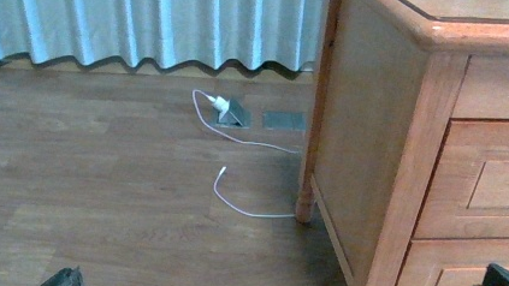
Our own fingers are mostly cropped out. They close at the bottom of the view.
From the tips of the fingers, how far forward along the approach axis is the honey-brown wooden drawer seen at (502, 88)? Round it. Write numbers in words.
Thirty-four centimetres.
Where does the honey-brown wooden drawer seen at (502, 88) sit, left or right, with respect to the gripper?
Right.
